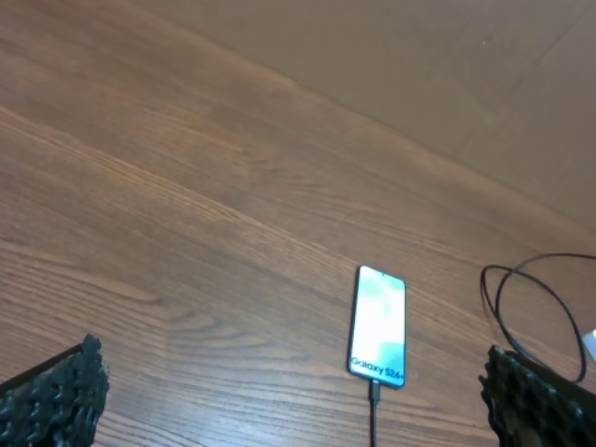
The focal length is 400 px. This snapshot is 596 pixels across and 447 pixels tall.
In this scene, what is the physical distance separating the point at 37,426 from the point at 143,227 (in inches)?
17.27

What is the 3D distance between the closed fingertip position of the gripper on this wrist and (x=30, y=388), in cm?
5.3

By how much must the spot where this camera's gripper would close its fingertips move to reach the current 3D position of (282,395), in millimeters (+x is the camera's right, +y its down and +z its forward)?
(-16, 151, 337)

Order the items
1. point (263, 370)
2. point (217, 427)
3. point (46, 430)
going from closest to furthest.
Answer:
point (46, 430)
point (217, 427)
point (263, 370)

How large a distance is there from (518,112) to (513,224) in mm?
216

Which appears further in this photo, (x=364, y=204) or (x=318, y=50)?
(x=318, y=50)

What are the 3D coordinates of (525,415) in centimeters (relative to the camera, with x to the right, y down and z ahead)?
(4.7, 4.0, 8.3)

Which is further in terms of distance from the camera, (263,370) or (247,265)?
(247,265)

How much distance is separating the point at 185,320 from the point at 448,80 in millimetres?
630

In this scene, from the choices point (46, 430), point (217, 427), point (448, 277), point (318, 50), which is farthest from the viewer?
point (318, 50)

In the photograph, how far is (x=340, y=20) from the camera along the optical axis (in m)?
0.71

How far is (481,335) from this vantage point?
0.59m

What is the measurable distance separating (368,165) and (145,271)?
17.13 inches

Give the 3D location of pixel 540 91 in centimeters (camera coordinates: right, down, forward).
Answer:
(44.1, -24.0, 72.6)

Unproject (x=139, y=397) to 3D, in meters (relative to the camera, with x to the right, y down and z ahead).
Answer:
(-0.150, 0.166, 0.381)

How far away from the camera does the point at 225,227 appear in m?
0.53

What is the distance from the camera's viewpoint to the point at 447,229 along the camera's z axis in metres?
0.71

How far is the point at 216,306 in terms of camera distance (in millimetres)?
464

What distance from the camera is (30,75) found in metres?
0.56

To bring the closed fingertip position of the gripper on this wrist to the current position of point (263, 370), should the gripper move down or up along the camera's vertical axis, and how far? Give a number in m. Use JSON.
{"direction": "down", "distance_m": 0.127}

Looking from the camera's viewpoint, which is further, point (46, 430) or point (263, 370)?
point (263, 370)

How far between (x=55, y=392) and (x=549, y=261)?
87.1cm

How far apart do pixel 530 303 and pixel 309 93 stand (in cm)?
55.2

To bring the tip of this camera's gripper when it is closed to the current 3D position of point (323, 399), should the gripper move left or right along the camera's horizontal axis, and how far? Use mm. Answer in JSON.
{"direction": "right", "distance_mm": 29}

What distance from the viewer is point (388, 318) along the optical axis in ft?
1.75

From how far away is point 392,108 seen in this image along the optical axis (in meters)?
0.81

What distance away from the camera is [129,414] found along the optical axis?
37.0 cm
